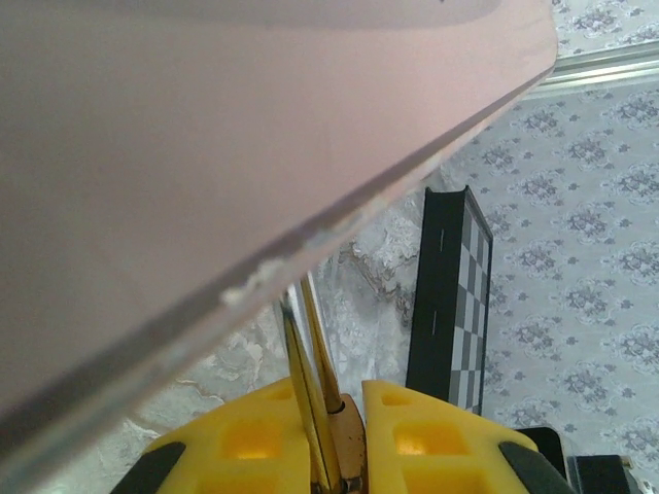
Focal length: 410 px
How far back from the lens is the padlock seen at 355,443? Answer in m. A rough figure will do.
0.08 m
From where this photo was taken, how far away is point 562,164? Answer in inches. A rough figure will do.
25 in
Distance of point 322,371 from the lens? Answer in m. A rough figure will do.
0.07 m
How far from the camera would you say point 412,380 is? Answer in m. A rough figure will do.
0.37 m
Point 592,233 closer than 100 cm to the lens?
Yes
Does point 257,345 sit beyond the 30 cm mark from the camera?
No
